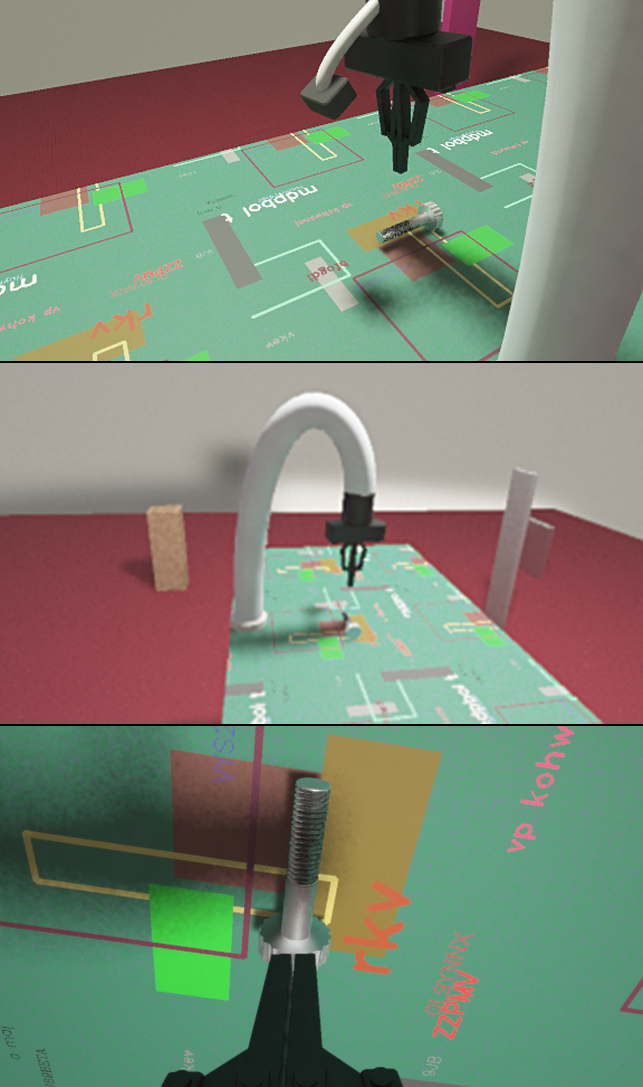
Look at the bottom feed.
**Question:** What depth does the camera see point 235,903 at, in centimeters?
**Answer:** Around 25.4 cm.

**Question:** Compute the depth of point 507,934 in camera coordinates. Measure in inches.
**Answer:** Depth: 10.1 in.

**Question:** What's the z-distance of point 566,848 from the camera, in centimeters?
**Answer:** Depth: 22.8 cm.

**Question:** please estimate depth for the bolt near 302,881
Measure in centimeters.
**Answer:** Maybe 21.4 cm.

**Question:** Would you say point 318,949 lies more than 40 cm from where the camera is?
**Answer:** No

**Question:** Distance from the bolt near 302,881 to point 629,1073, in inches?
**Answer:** Around 11.0 in, point to point.

